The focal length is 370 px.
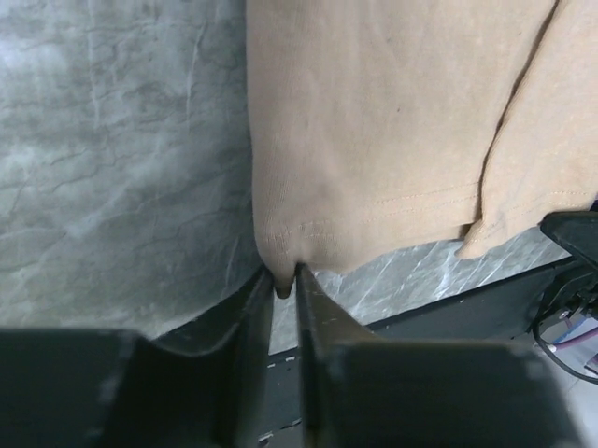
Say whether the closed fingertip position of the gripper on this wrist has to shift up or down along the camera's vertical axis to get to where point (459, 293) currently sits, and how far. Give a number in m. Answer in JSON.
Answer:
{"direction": "down", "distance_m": 0.028}

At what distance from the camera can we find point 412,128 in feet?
0.450

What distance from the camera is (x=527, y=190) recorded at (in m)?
0.194

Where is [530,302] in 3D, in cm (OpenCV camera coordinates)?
(20.1, 6.6, 31.3)

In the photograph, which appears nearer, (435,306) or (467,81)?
(467,81)

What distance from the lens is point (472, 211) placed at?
17.9 cm

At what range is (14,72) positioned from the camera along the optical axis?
0.081 meters

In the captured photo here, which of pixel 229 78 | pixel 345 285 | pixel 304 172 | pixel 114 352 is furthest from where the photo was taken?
pixel 345 285

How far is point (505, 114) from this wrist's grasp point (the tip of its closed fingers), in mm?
117

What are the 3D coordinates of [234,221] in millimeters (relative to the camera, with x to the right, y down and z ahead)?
(-23, -2, 130)

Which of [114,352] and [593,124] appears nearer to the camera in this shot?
[114,352]

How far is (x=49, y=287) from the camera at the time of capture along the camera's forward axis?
0.113m

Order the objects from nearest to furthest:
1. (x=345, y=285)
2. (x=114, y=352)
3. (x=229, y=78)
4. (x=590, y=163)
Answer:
1. (x=114, y=352)
2. (x=229, y=78)
3. (x=345, y=285)
4. (x=590, y=163)

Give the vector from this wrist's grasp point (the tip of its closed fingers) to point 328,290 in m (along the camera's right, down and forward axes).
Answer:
(0.021, 0.014, 0.029)

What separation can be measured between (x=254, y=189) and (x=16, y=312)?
0.275ft

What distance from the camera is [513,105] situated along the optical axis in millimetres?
155

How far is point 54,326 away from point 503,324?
1.060 feet

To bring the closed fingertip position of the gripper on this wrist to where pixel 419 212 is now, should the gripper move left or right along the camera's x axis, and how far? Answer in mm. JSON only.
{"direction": "right", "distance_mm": 60}

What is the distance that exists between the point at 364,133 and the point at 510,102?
0.246 feet

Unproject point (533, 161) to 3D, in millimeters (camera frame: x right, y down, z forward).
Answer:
(118, -33, 181)

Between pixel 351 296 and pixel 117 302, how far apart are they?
11.1 centimetres

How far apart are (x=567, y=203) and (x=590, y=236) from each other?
0.075 ft

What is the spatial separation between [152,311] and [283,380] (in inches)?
4.07

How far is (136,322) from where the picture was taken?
136 millimetres

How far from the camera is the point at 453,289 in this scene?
0.238 metres

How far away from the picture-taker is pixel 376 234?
0.159m

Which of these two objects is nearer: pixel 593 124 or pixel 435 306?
pixel 593 124
